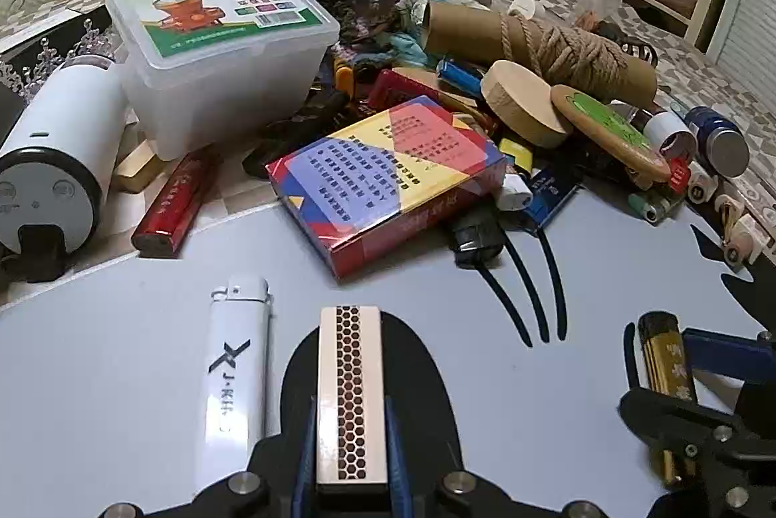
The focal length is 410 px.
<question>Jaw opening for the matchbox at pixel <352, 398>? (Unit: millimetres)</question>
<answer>18 mm</answer>
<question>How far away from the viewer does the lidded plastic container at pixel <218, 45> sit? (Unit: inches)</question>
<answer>Estimated at 5.6 in.</answer>
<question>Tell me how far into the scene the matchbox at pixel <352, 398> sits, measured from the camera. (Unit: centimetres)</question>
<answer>About 10.9 cm.</answer>
